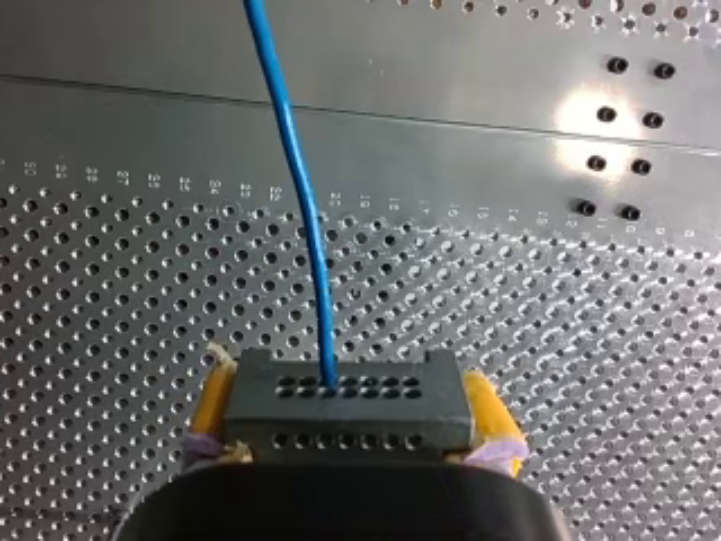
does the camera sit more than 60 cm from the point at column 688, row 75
no
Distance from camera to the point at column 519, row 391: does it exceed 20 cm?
yes
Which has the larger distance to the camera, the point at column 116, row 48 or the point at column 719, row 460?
point at column 719, row 460
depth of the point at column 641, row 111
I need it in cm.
44.1
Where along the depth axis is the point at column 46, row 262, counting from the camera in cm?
45.6
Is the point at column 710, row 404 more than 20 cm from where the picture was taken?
yes
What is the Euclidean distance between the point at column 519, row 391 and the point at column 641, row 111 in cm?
20.6
